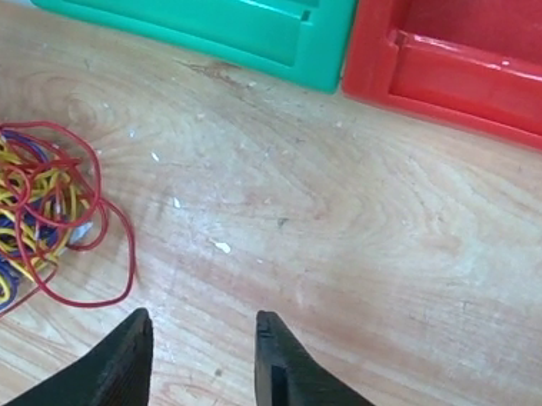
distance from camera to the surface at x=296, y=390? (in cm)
approximately 9.1 cm
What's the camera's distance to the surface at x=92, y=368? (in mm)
approximately 101 mm
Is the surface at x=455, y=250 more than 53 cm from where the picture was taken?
no
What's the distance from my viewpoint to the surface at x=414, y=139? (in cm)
approximately 23.5 cm
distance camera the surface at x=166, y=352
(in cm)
approximately 24.7 cm
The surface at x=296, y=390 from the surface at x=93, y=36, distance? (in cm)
approximately 21.0 cm
